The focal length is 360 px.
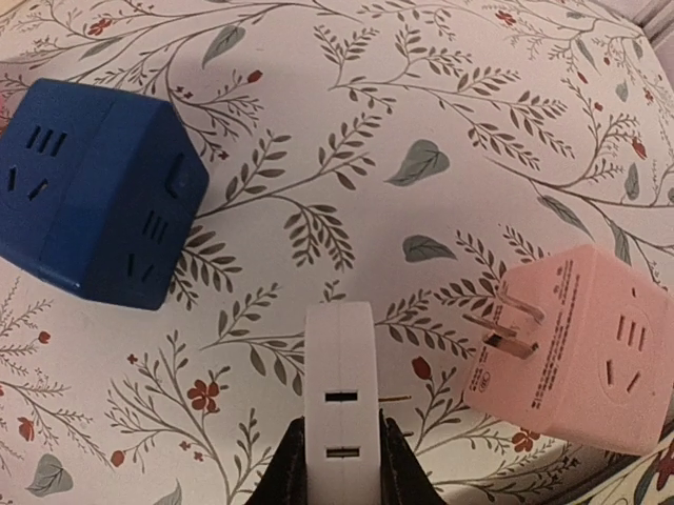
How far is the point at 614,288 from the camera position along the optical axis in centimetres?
8.6

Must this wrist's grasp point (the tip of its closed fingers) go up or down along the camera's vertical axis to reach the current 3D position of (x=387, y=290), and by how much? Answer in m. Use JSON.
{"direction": "up", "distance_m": 0.037}

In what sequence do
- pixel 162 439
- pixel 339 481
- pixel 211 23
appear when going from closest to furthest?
pixel 339 481, pixel 162 439, pixel 211 23

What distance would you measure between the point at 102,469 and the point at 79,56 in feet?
0.71

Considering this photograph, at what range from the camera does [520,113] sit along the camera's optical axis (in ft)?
0.55

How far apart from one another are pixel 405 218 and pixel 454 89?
0.257 feet

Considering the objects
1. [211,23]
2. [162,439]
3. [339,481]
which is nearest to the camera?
[339,481]

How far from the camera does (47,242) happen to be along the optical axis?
7.2 cm

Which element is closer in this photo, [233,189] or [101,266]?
[101,266]

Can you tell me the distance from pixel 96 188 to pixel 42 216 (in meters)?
0.02

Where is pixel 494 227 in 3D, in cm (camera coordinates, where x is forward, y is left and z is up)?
(15.0, -7.0, 1.0)

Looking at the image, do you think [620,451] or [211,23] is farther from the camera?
[211,23]

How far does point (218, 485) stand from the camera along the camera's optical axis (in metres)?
0.12

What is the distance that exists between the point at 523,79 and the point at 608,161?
0.07 metres

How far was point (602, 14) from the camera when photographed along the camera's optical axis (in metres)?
0.22

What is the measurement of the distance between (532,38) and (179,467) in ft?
1.00

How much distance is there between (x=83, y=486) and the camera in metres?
0.10

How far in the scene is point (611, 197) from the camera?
165 millimetres

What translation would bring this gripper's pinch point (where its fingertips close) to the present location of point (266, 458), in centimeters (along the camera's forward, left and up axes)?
(2.6, 2.9, -2.7)

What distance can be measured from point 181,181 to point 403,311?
95 millimetres

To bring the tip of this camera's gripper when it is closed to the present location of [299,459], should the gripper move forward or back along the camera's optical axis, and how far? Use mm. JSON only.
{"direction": "back", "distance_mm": 21}

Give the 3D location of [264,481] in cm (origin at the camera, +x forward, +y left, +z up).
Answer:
(6.2, 1.5, -4.8)

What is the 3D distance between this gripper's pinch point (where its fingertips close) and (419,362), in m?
0.05

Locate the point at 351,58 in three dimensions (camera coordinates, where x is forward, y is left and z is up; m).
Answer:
(0.163, -0.006, 0.097)

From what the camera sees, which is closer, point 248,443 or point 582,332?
point 582,332

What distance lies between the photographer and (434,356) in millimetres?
135

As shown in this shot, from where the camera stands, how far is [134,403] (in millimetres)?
118
